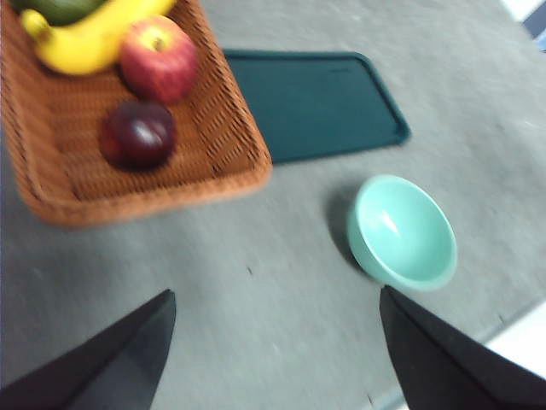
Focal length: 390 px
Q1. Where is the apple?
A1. in the brown basket

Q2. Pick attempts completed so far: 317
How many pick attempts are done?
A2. 317 pick attempts have been completed.

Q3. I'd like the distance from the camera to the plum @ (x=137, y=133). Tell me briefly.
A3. 306 millimeters, roughly.

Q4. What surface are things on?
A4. They are on a flat grey surface.

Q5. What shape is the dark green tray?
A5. rectangular with rounded corners

